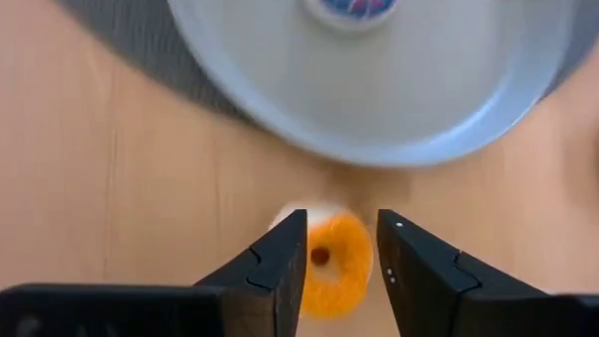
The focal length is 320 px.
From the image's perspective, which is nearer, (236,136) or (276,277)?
(276,277)

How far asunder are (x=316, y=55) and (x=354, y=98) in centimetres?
2.6

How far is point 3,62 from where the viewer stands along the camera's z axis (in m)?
0.134

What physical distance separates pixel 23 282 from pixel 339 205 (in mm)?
133

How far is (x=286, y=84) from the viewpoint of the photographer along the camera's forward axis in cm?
14.2

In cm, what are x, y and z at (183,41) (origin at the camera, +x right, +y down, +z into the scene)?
(-5.3, -5.8, 14.7)

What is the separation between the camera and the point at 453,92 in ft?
0.518

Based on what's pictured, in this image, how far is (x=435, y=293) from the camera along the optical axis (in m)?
0.067

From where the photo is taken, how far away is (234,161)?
0.146m

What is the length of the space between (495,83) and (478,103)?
0.54 inches

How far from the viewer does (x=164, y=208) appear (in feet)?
0.454

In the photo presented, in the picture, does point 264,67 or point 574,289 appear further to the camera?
point 574,289

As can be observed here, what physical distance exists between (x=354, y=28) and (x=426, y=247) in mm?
114

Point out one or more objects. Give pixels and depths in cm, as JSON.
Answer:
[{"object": "orange mini donut", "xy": [334, 265], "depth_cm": 13.0}]

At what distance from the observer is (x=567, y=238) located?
0.173 metres

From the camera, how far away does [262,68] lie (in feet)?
0.463

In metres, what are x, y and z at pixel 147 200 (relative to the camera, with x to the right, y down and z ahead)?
(-0.065, 0.014, 0.138)
